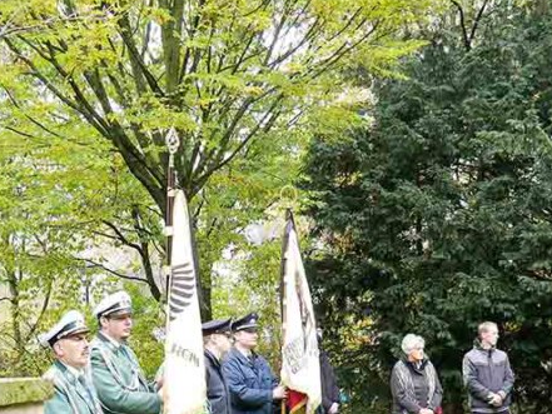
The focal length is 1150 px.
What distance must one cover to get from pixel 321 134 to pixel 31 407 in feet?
33.4

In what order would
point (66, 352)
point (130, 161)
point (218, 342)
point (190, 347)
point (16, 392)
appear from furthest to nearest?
point (130, 161) → point (218, 342) → point (190, 347) → point (66, 352) → point (16, 392)

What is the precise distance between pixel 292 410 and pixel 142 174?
357 cm

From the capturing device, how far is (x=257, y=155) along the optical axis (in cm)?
1357

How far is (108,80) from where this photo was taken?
12.9 metres

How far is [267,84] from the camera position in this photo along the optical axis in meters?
11.8

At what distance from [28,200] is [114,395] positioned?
5.62m

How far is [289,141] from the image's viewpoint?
1355 centimetres

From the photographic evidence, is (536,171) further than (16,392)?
Yes

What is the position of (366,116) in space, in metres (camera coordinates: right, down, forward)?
(1.24, -1.24, 15.84)

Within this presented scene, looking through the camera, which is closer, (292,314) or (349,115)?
(292,314)

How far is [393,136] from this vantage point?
1621cm

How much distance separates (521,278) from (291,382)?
6.03 meters

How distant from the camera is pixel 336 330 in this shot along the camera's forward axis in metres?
16.7

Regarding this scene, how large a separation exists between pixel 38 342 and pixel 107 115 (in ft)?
19.5

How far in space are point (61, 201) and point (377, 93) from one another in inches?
229

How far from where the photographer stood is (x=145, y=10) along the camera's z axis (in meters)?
11.0

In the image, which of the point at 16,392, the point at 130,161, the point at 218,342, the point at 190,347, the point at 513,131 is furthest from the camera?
the point at 513,131

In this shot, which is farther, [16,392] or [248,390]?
[248,390]

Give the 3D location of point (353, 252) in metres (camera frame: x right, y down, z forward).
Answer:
(1.13, 0.65, 16.61)

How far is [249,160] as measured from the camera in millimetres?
13518

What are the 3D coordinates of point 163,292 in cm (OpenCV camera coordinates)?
(-146, 110, 1486)

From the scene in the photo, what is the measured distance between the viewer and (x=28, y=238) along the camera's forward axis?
14.1 meters
